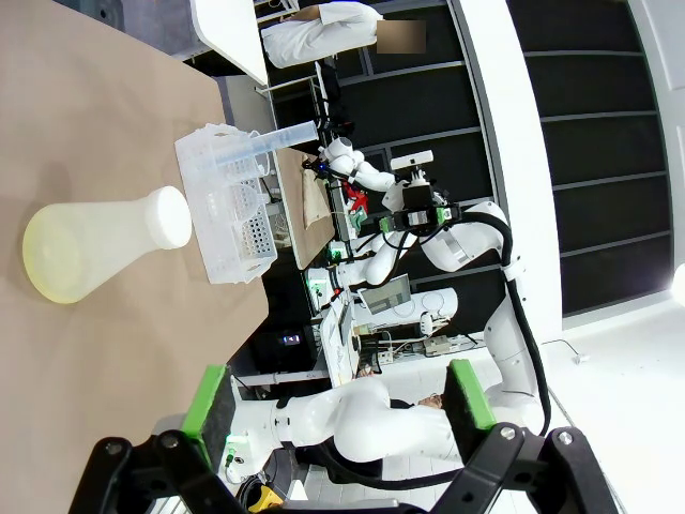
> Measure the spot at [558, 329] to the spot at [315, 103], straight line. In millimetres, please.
Close to 3986 millimetres.
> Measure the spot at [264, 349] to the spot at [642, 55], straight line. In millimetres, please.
Close to 5758 millimetres.
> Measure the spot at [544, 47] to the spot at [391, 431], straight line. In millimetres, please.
Close to 4813 millimetres.
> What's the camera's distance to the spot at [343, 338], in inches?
Maybe 89.4 inches.
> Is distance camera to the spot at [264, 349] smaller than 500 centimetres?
Yes.
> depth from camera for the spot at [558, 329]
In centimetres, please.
The depth is 433.3 centimetres.
